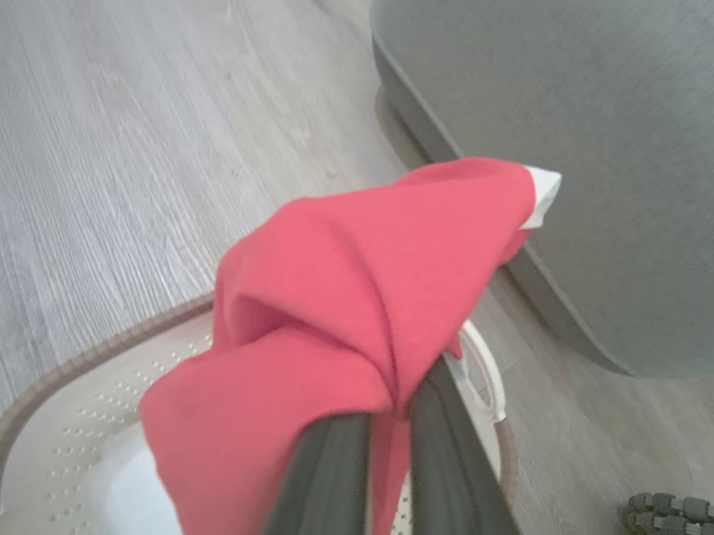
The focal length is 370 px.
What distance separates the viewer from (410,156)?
0.53m

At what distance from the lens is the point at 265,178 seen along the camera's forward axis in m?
0.47

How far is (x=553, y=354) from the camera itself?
1.553ft

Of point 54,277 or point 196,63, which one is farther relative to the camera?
point 196,63

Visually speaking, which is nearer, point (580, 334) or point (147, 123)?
point (580, 334)

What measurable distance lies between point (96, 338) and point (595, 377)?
23.29 inches

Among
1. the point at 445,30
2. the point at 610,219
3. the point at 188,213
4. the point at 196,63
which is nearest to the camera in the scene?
the point at 610,219

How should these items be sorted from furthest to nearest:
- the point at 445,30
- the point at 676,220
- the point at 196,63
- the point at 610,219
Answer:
the point at 196,63 → the point at 445,30 → the point at 610,219 → the point at 676,220

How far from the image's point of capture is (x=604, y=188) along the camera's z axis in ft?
0.92

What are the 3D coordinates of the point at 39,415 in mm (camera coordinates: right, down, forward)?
(-172, 81, 212)

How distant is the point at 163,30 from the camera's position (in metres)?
0.51

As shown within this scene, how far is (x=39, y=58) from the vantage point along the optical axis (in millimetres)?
455

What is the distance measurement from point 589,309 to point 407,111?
31.7cm

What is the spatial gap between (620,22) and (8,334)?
56.9 centimetres

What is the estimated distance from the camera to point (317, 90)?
1.770 feet

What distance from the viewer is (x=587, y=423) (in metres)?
0.45

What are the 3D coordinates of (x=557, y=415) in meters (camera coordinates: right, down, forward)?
(0.254, 0.190, 0.442)

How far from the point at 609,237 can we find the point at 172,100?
1.711 feet

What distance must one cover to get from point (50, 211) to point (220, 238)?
166 millimetres

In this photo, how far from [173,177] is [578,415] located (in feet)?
1.91

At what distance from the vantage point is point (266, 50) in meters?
0.54

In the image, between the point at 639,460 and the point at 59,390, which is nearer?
the point at 59,390

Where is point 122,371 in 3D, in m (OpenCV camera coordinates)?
(-0.143, 0.064, 0.239)
